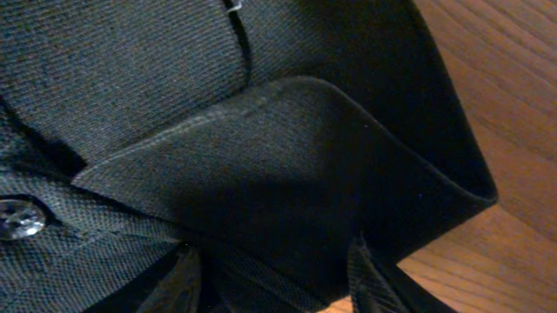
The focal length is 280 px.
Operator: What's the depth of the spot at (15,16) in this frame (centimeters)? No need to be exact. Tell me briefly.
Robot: Roughly 7 cm from the viewpoint.
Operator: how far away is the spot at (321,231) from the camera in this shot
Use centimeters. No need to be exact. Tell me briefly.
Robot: Close to 10 cm.
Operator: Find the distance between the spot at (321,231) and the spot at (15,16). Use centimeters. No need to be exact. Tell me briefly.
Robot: approx 11 cm
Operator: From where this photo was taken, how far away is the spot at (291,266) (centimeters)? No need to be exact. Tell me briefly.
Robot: Depth: 10 cm.
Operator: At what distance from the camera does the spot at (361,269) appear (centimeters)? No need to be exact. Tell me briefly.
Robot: 8 cm from the camera.
